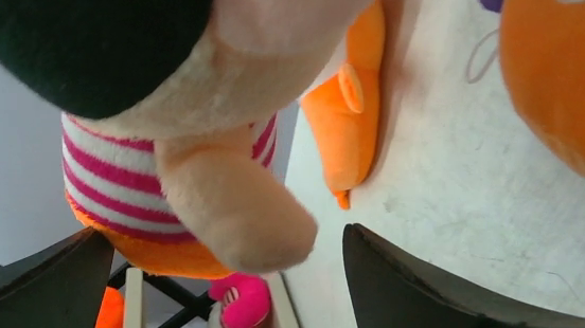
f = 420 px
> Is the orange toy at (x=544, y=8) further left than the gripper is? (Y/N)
N
